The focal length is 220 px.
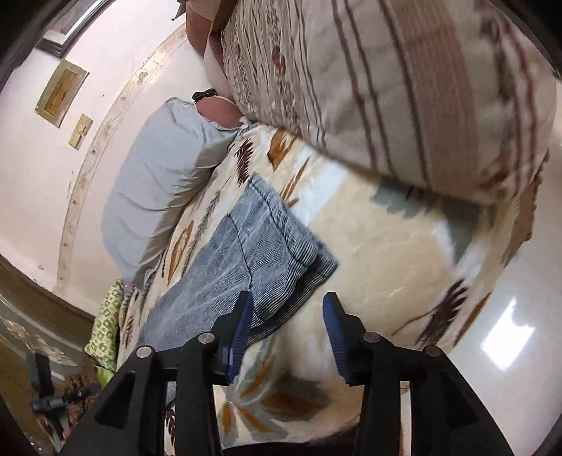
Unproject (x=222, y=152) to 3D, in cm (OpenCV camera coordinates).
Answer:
(-18.0, -25.6, 57.2)

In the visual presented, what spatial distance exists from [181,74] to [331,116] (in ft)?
3.260

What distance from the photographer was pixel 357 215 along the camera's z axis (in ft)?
0.469

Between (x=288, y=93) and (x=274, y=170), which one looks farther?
(x=274, y=170)

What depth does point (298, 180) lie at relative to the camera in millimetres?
213

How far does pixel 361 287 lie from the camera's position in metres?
0.126

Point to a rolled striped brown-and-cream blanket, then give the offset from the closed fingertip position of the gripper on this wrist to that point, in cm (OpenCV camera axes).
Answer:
(404, 88), offset (5.2, -10.3, -6.3)

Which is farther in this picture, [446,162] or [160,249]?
[160,249]

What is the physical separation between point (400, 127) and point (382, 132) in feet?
0.050

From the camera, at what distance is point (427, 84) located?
0.055 meters

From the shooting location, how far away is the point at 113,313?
70.5 centimetres

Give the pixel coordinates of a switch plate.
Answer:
(82, 132)

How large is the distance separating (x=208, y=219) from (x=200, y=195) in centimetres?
21.0

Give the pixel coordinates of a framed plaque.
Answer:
(61, 92)

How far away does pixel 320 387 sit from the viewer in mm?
116

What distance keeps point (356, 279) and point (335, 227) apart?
0.042 m

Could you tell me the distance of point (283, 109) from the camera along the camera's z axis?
10.15 inches

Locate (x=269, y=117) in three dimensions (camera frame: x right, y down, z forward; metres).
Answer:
(-0.029, -0.232, 0.362)

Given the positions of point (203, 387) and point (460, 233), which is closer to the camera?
point (203, 387)

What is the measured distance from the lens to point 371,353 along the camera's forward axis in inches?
2.68
